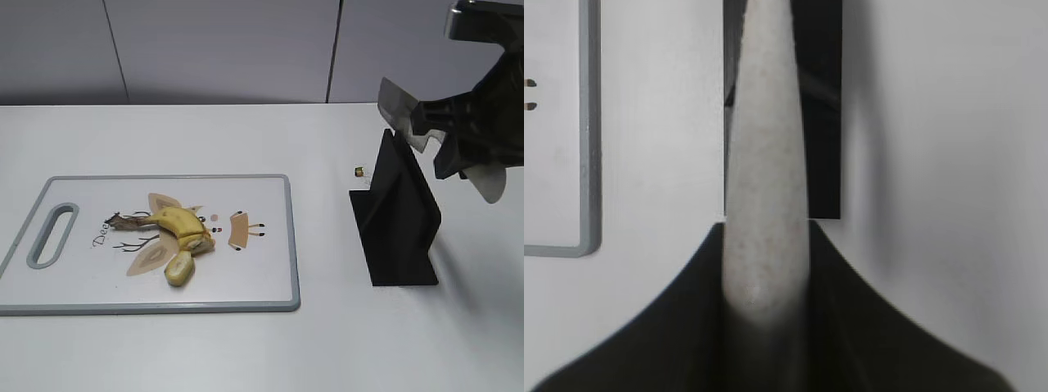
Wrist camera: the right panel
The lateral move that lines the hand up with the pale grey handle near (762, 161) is 0.1 centimeters to the left.
